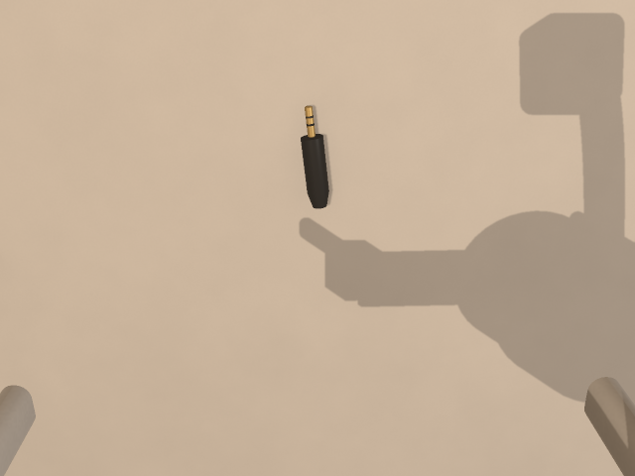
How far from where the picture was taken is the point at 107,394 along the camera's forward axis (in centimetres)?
35.7

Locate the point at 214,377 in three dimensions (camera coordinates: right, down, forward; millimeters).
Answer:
(-55, 75, 356)

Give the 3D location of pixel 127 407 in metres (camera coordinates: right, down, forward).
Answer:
(-0.104, 0.093, 0.361)

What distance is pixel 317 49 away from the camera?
0.951ft

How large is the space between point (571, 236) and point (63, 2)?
255mm

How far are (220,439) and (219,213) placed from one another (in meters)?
0.136

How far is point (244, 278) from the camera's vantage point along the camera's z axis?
0.333 metres

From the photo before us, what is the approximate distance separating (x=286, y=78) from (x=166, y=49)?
0.054 meters

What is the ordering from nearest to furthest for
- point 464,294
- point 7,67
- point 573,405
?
point 7,67 < point 464,294 < point 573,405

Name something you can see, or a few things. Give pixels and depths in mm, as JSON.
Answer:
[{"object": "plug", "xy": [315, 164], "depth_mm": 300}]

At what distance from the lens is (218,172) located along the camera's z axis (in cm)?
31.0

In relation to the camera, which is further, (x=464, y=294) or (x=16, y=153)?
(x=464, y=294)

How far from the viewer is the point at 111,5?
0.279 m

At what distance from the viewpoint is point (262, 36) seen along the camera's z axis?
287 mm

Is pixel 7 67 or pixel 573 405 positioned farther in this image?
pixel 573 405

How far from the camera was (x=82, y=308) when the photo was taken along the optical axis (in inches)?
13.24

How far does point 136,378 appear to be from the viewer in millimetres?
354

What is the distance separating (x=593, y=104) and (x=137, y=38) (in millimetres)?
203
